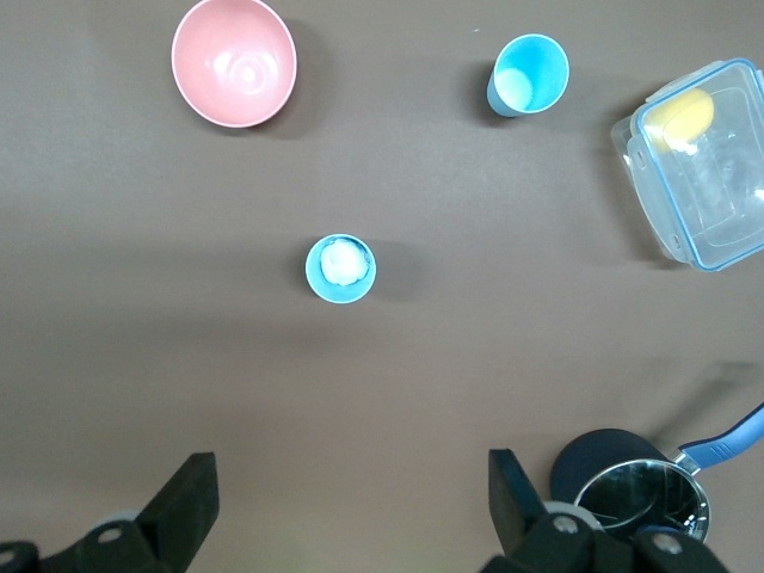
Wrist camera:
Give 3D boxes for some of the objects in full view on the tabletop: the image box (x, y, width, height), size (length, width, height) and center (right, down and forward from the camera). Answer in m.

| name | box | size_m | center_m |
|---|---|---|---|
| small blue cup | [487, 33, 82, 84] | [0.084, 0.075, 0.059] | [0.159, -0.228, 0.515] |
| small blue cup | [306, 234, 70, 70] | [0.078, 0.077, 0.057] | [-0.047, -0.024, 0.555] |
| tall blue cup | [306, 234, 70, 70] | [0.079, 0.079, 0.046] | [-0.049, -0.023, 0.561] |

